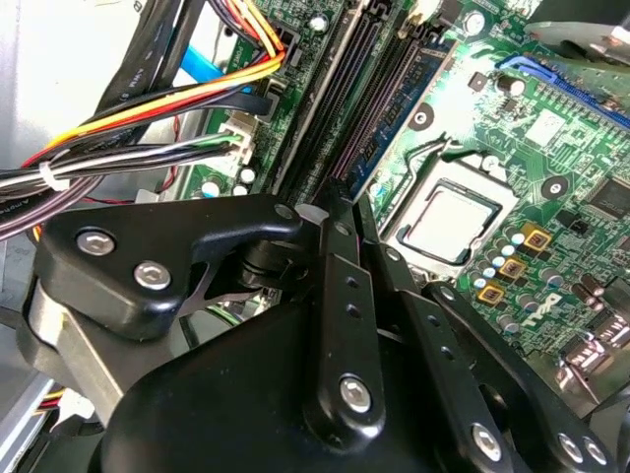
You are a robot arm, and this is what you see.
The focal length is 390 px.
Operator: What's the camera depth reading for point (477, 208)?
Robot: 18.1 cm
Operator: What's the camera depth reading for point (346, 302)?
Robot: 8.8 cm
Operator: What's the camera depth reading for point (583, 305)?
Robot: 21.8 cm
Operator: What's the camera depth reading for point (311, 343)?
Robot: 7.8 cm
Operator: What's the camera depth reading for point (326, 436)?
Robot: 6.2 cm
